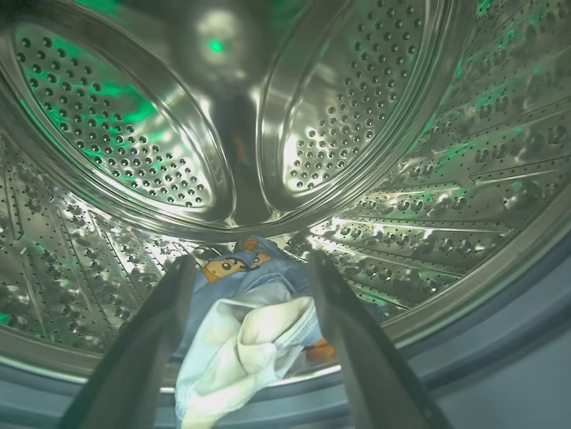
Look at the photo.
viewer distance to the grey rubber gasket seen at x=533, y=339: 12.3 cm
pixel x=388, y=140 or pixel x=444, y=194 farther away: pixel x=388, y=140
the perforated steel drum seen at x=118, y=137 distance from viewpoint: 35.2 cm
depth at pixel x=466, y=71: 31.5 cm
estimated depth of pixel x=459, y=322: 15.2 cm
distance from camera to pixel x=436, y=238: 29.9 cm
